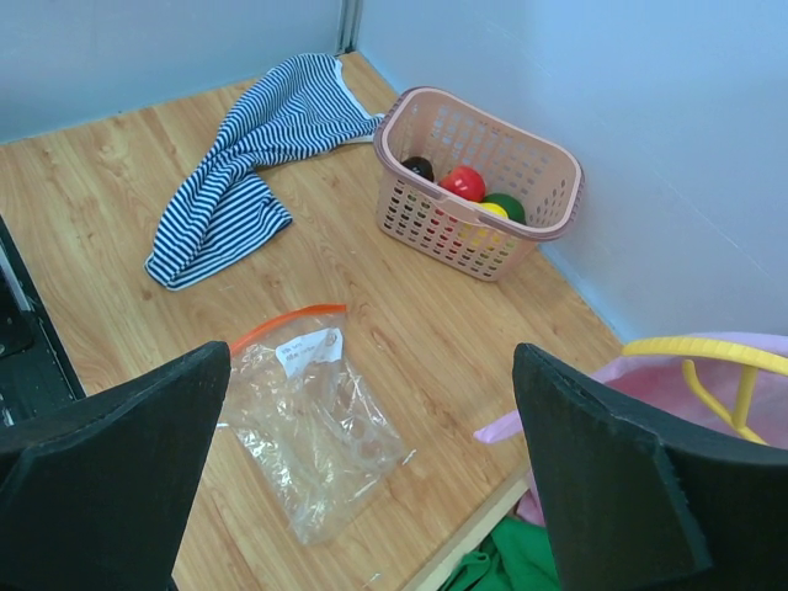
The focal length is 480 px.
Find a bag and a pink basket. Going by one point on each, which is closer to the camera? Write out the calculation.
Bag: pixel (308, 418), depth ~ 60.8 cm
Pink basket: pixel (427, 123), depth ~ 77.4 cm
Comparison: 60.8 < 77.4
Closer to the camera: bag
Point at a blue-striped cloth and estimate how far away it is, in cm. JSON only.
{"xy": [299, 111], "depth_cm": 87.7}
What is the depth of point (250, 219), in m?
0.727
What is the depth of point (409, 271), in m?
0.769
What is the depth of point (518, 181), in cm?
79.7
